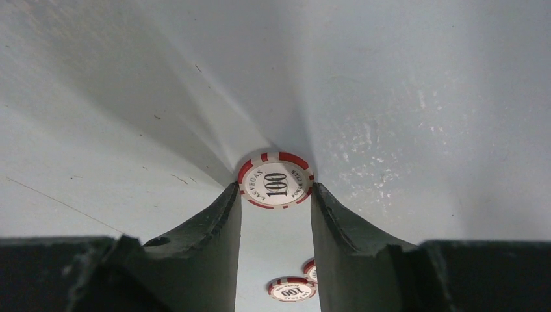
is the camera less than 200 mm away from the surface at (x=121, y=130)
Reply YES or NO. YES
Taking depth into account, what's the distance between the surface at (x=68, y=60) and the surface at (x=99, y=77)? I need it in millimetres. A rough figure will do. Number only. 11
The surface at (x=111, y=233): how much farther than the surface at (x=68, y=60)? I need it in millimetres. A rough figure will do. Number only. 73
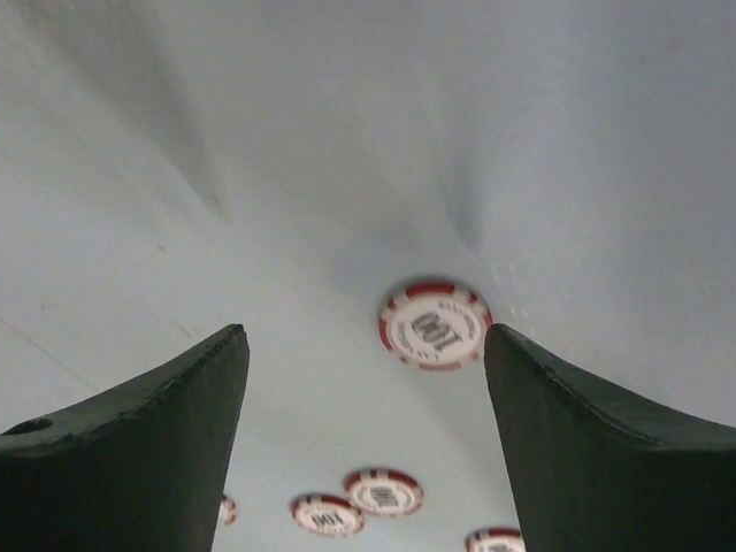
is the camera less than 130 mm away from the surface at (x=447, y=314)
Reply YES or NO. NO
Taking depth into account, what's the distance between the surface at (x=467, y=347) and the surface at (x=503, y=91)? I need it in millimetres. A rough figure will do. Number only. 94
